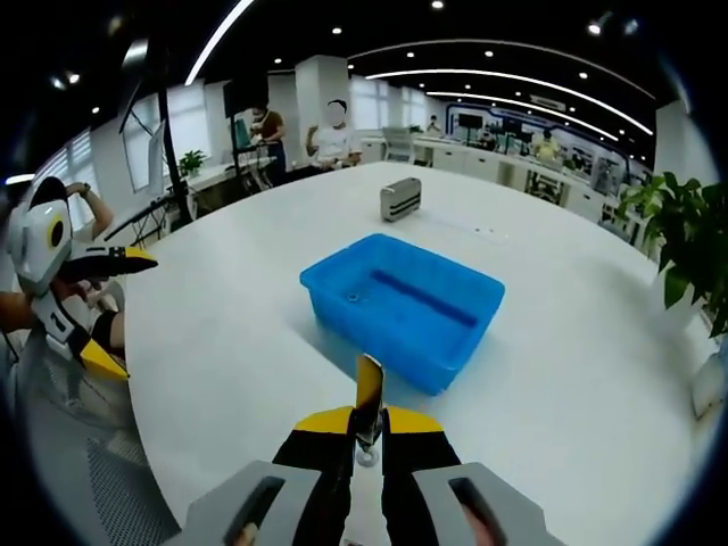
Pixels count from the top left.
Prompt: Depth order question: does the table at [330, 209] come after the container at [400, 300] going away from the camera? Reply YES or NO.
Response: YES

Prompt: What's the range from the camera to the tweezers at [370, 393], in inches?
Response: 3.3 inches

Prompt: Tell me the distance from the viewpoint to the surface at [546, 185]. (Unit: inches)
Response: 121.7 inches

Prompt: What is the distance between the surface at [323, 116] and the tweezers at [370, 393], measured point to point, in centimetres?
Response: 381.2 centimetres

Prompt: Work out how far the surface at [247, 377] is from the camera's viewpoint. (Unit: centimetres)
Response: 19.4 centimetres

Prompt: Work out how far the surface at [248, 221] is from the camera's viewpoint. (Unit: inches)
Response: 19.8 inches

